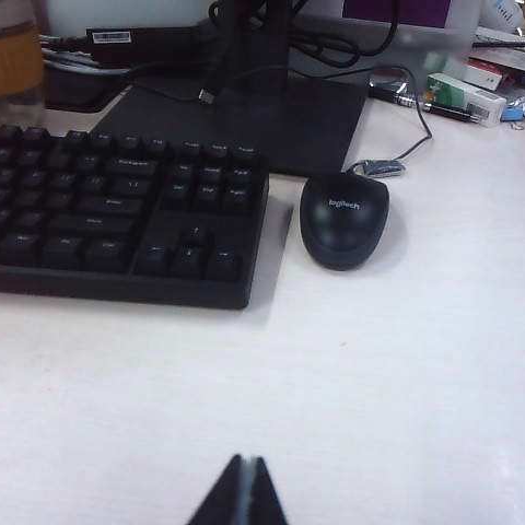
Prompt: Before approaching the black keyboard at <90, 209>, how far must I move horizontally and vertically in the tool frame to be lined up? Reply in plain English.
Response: The alignment correction needed for the black keyboard at <90, 209> in the end effector's frame is 11.2 cm left and 3.3 cm down.

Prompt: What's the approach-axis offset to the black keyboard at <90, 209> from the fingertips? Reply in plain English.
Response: In the pointing direction, the distance still to close between the jaws and the black keyboard at <90, 209> is 20.3 cm.

